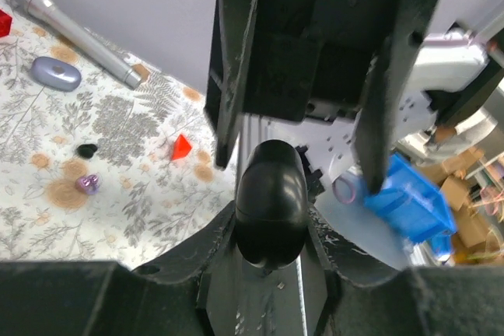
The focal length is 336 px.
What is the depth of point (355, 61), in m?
0.189
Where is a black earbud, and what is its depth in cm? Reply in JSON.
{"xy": [86, 150], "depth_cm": 45.4}
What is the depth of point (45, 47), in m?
0.537
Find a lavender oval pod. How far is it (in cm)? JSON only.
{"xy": [54, 73], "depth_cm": 48.3}
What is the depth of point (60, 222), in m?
0.384
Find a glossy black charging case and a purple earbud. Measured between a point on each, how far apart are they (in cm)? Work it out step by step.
Glossy black charging case: at (271, 195), depth ≈ 10.2 cm
Purple earbud: at (87, 182), depth ≈ 42.3 cm
Difference across the image ≈ 23.8 cm
Depth difference = 42.3 - 10.2 = 32.1 cm
Straight-line distance = √(difference across the image² + depth difference²) = √(23.8² + 32.1²) = 40.0 cm
